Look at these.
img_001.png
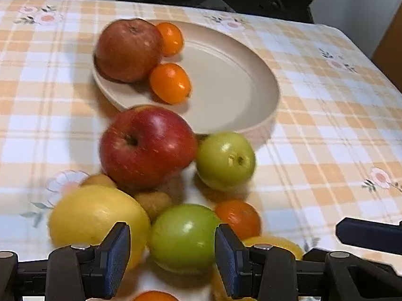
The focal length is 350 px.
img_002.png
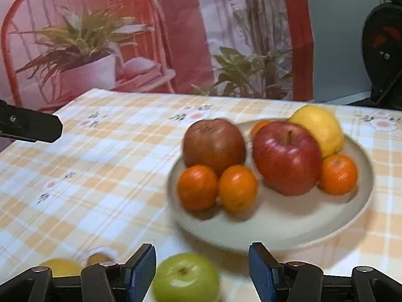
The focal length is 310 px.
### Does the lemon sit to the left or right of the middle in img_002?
right

